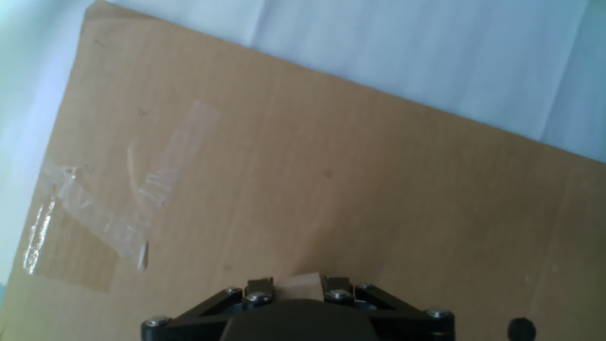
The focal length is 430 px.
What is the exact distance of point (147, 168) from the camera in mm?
288

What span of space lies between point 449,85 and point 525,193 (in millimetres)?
94

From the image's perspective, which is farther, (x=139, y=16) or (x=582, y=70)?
(x=582, y=70)

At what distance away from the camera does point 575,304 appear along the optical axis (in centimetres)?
30.9

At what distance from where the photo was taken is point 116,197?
0.288 m

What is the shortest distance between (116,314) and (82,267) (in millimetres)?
39

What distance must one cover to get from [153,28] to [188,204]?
120mm

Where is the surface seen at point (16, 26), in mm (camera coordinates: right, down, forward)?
(-193, -93, 285)

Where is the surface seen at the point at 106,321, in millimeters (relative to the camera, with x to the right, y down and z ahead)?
(-134, 104, 290)

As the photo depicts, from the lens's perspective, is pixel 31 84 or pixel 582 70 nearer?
pixel 31 84

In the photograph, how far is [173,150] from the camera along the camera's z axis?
11.37 inches

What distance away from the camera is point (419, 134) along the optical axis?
299 mm

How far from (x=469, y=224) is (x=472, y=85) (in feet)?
0.323

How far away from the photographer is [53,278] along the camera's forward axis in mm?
287

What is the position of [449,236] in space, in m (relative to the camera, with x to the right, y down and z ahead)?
(0.101, 0.049, 0.301)

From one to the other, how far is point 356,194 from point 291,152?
5.4cm

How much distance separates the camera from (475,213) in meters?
0.302

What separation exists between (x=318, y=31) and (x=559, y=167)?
19.5cm

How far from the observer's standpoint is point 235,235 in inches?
11.53

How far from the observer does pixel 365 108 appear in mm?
296
